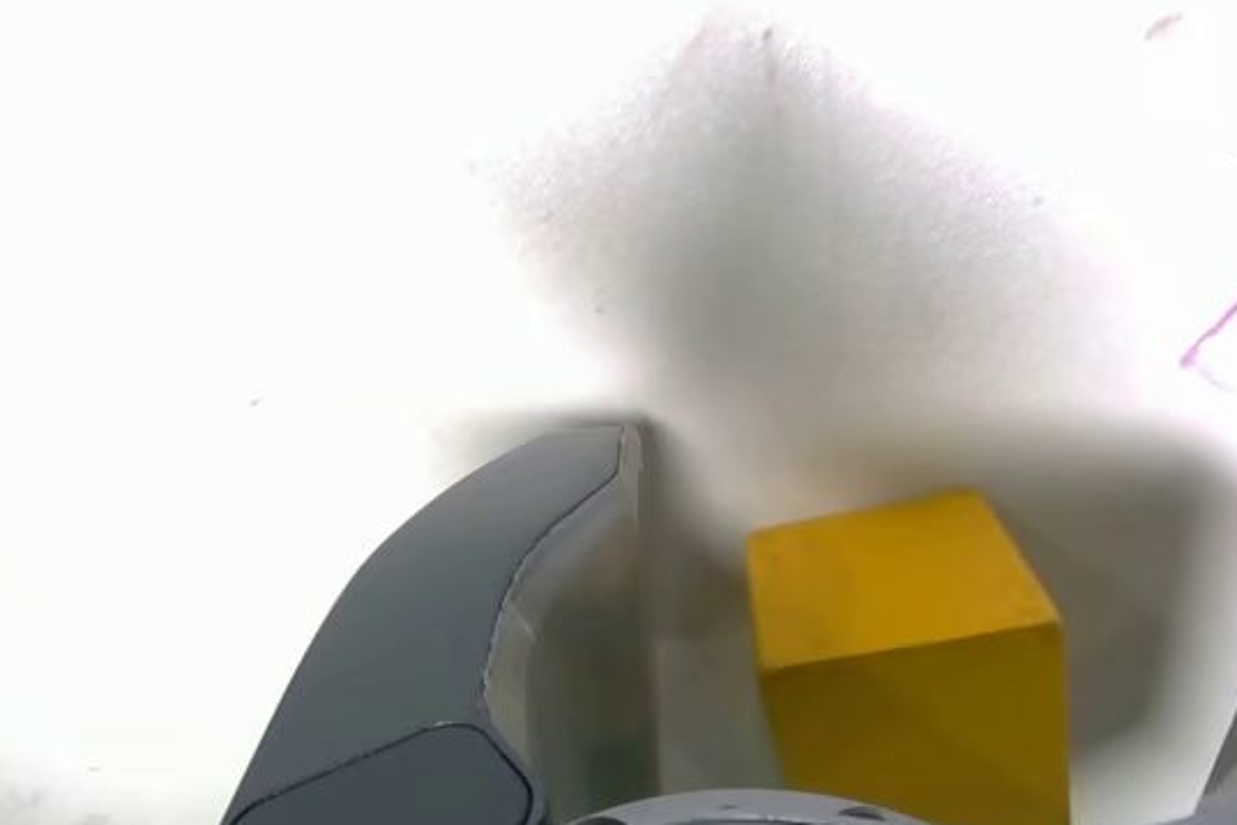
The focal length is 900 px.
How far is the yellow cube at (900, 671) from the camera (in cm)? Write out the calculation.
Actual span ≈ 3.9 cm
Endpoints: (762, 683), (1065, 657)
Span in the image = √((1065 − 762)² + (683 − 657)²) = 304 px
Depth = focal length × actual span ÷ span in the image = 900 × 3.9 ÷ 304 = 11.5 cm
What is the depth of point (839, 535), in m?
0.14
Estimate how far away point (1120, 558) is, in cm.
15.2
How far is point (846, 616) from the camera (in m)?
0.12
